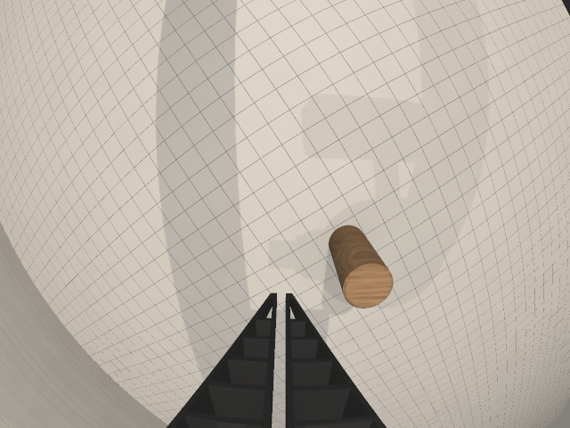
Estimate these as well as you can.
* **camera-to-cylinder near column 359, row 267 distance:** 5 inches.
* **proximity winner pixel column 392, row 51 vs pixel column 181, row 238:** Pixel column 392, row 51.
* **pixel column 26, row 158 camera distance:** 7 inches.
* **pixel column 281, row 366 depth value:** 9 inches.
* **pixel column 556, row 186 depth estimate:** 6 inches.
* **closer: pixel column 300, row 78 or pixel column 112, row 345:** Pixel column 300, row 78.
